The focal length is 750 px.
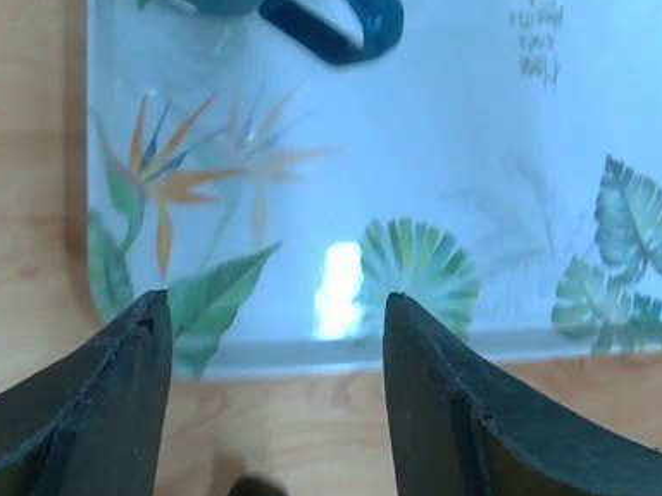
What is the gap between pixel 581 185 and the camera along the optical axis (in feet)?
1.235

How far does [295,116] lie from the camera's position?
0.326 m

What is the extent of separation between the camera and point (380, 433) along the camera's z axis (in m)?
0.345

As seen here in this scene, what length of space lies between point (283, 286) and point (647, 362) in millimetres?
203

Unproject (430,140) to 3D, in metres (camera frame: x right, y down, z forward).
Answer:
(0.045, -0.050, 0.348)

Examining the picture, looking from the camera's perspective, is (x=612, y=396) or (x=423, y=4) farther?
(x=612, y=396)

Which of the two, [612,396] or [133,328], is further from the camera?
[612,396]

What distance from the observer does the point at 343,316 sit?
0.334 m

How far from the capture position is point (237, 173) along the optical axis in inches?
12.50

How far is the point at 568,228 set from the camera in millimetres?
374

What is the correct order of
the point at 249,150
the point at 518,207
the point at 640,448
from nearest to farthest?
1. the point at 640,448
2. the point at 249,150
3. the point at 518,207

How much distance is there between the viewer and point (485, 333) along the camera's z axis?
359 millimetres

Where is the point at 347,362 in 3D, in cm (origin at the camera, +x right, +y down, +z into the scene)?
(0.7, 5.0, 33.3)

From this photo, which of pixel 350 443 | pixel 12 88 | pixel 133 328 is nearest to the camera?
pixel 133 328

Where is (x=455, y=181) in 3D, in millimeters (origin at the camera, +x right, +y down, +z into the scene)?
(58, -31, 352)

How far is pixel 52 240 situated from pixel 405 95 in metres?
0.169

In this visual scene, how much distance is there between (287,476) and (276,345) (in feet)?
0.191

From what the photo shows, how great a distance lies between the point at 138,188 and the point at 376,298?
0.116 m

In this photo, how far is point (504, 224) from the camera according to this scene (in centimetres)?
36.1

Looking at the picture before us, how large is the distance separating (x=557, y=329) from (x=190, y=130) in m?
0.201

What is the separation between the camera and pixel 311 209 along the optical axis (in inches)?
12.93

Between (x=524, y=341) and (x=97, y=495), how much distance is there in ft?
0.994

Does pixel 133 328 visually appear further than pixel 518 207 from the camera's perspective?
No
